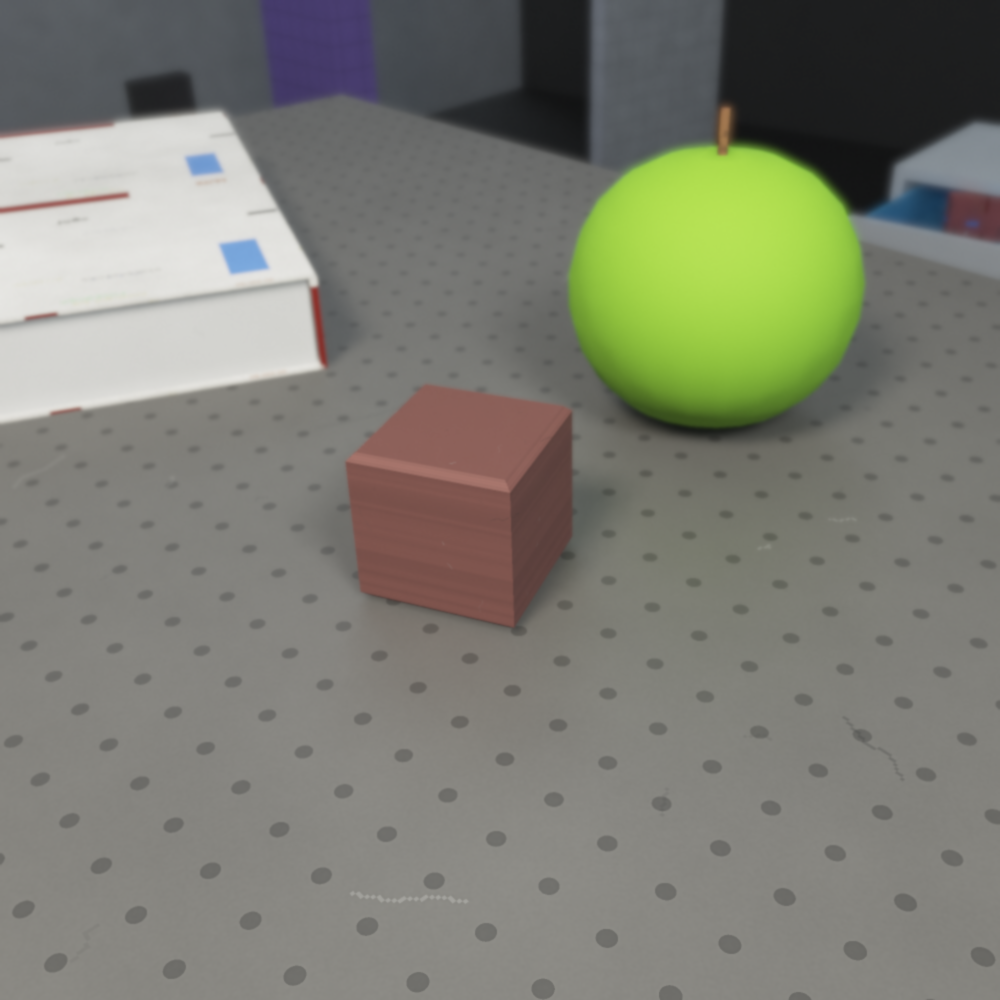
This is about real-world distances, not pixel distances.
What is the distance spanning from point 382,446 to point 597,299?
0.07 meters

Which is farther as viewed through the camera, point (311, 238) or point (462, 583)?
point (311, 238)

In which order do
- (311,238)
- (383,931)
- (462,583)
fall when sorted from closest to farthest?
(383,931) < (462,583) < (311,238)

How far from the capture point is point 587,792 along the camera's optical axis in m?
0.18

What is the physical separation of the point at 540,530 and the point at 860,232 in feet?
4.99

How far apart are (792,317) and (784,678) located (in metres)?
0.08

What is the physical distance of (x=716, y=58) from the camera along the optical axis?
3310 millimetres

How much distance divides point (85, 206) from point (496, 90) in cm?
411.7

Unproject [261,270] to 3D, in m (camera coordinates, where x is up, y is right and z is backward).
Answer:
(0.061, -0.064, -0.309)

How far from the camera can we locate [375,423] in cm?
29.2

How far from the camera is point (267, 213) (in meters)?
0.35

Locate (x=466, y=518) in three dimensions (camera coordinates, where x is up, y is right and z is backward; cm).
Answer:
(-0.3, -0.6, -20.9)

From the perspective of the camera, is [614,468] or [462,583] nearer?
[462,583]

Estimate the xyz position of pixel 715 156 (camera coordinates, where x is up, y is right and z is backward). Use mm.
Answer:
(77, 48, -259)

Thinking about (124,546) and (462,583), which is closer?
(462,583)

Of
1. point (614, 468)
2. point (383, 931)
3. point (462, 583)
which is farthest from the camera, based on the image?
point (614, 468)

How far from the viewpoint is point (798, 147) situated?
3.52 metres

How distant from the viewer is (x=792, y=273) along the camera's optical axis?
0.24 metres

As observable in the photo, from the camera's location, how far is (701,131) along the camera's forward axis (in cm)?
338.9

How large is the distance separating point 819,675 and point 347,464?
0.09 meters

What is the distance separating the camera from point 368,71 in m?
2.18

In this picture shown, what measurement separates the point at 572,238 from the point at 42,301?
0.18 metres

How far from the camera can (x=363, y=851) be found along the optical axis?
175 millimetres
